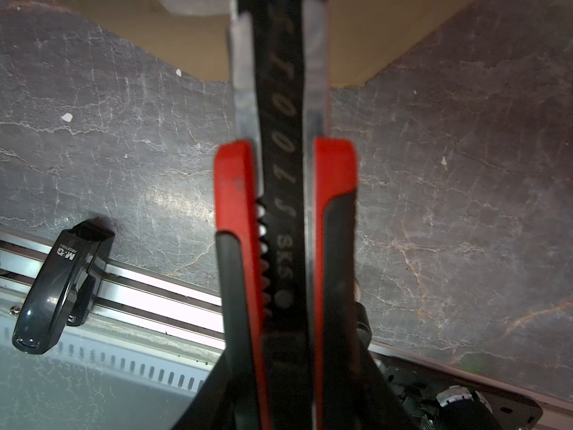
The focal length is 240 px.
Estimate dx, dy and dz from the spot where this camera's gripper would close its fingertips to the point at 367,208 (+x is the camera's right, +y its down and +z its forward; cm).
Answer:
(7.4, -5.4, 12.7)

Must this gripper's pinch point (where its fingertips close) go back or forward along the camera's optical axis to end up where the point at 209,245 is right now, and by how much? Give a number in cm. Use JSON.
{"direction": "forward", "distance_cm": 13.8}

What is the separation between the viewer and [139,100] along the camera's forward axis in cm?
19.8

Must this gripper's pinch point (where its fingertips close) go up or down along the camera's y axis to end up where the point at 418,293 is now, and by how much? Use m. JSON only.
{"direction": "down", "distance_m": 0.027}

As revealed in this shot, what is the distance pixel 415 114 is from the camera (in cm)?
19.9

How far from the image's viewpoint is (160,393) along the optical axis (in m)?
0.28

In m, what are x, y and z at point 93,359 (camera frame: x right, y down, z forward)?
(-0.210, 0.147, 0.270)

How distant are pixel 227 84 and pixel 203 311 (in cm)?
20.4

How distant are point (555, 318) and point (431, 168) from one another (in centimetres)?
21.5

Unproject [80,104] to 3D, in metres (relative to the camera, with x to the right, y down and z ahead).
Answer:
(-0.170, -0.085, 0.199)

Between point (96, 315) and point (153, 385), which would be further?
point (153, 385)

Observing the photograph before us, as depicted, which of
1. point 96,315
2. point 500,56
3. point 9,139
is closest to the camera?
point 500,56

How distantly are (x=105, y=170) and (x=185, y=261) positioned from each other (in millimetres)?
103

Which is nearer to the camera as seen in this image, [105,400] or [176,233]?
[176,233]

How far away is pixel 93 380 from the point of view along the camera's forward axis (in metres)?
0.28

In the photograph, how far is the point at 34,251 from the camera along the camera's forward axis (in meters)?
0.24

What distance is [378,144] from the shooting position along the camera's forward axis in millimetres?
206

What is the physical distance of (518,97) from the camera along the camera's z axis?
0.20 meters

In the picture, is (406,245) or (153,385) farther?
(153,385)

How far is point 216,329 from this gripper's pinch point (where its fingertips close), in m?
0.19

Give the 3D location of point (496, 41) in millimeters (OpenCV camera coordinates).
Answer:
(165, -127, 184)

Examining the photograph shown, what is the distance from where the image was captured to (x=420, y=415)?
259mm

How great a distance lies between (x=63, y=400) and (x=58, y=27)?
357mm

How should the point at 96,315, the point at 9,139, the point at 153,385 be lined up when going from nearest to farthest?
the point at 9,139 < the point at 96,315 < the point at 153,385

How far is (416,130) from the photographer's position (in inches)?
7.99

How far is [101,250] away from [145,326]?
0.09 meters

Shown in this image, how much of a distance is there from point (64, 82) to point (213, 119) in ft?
0.40
